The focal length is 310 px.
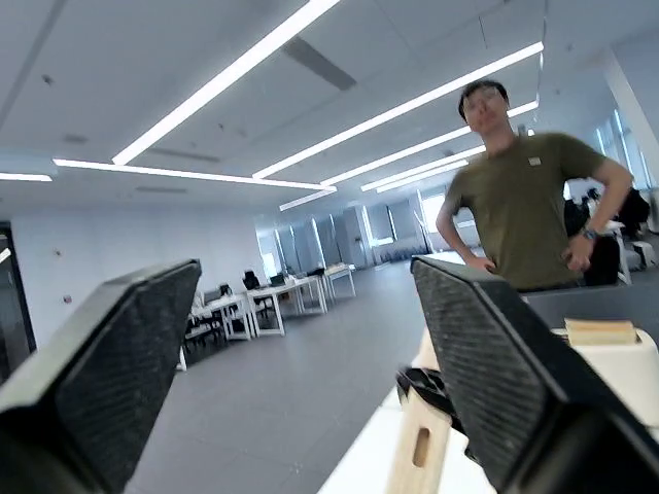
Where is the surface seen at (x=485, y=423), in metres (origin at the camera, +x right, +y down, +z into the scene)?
(0.033, 0.034, 0.066)

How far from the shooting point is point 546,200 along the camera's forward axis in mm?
1178

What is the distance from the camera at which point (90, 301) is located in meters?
0.065

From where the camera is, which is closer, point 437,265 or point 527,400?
point 527,400

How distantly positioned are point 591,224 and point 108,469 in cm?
147.2

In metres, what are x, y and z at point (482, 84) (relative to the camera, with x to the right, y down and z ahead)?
(0.613, -0.708, 1.251)

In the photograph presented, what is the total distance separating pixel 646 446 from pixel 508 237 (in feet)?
4.524

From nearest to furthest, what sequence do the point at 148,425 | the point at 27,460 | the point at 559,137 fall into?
the point at 27,460 < the point at 148,425 < the point at 559,137

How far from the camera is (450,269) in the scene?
7.6cm

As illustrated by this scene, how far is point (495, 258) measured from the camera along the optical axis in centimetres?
128.9

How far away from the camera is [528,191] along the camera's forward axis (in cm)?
119.4

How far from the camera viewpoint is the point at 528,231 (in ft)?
3.949

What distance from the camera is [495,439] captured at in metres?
0.062

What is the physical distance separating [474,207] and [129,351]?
4.769ft

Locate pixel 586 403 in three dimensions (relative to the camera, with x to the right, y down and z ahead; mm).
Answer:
(39, 21, 47)

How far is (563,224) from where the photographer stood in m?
1.192

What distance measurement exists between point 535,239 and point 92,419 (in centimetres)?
141.7

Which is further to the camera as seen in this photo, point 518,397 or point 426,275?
point 426,275

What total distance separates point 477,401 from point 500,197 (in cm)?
137.3

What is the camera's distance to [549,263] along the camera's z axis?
118.5cm

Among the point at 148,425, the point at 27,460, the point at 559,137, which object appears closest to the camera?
the point at 27,460

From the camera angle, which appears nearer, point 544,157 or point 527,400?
point 527,400

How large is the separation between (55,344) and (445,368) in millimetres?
85
